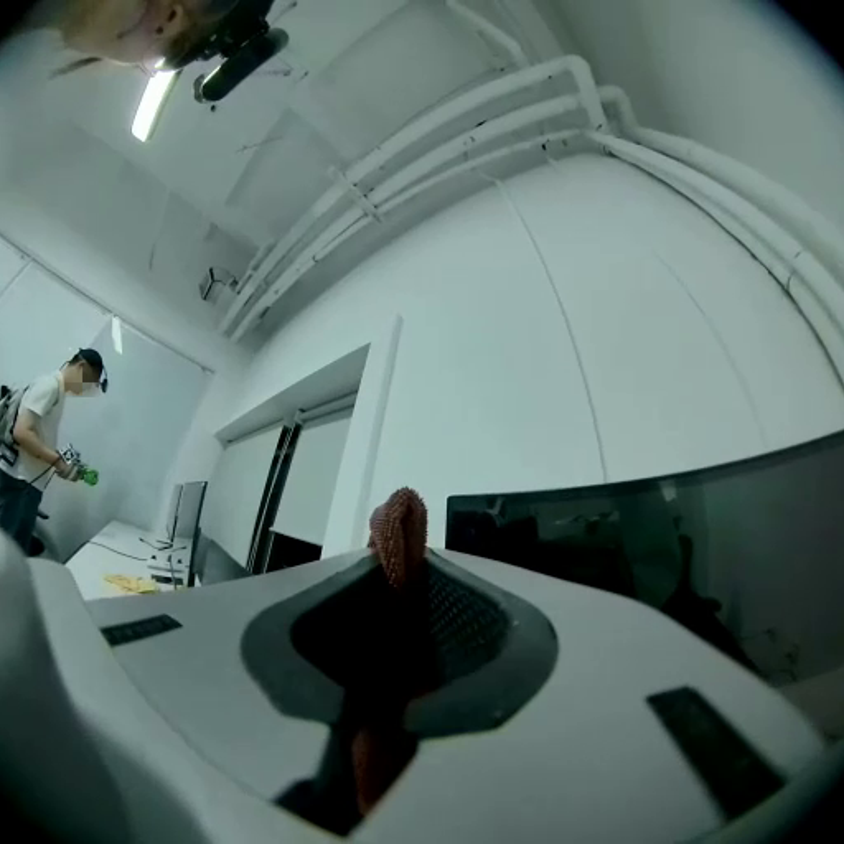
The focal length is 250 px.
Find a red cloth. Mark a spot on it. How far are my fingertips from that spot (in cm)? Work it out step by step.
Where the fingertips would meet: at (396, 542), depth ≈ 10.7 cm
Red cloth: at (398, 536), depth ≈ 8.9 cm
Forward = object depth − fingertip depth = 8.9 − 10.7 = -1.8 cm
Right of the fingertips ≈ 0.2 cm
Down from the fingertips ≈ -1.1 cm
Total distance = √(forward² + right² + down²) = √((-1.8)² + 0.2² + (-1.1)²) = 2.1 cm
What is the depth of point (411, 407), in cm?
60.3
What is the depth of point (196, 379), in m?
1.961
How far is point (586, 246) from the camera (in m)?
0.486
